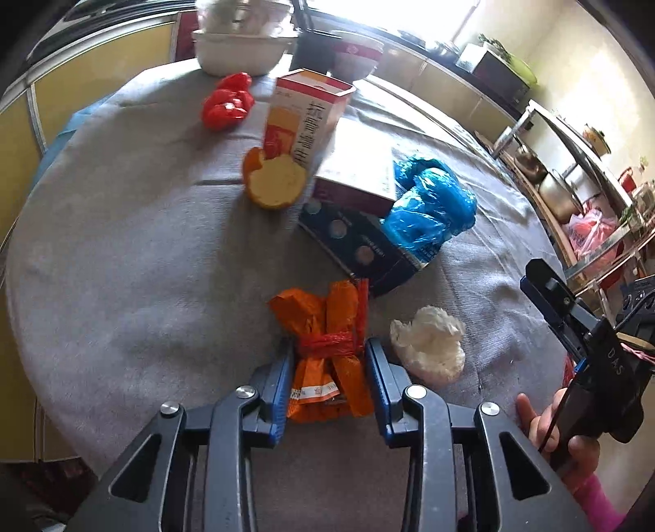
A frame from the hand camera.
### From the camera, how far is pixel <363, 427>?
Roughly 12.1 cm.

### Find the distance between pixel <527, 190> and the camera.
Roughly 66.0 cm.

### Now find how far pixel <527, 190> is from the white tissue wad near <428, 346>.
Roughly 93.7 cm.

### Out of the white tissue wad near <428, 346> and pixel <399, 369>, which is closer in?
Pixel <399, 369>.

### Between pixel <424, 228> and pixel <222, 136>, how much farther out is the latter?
Roughly 6.8 cm.

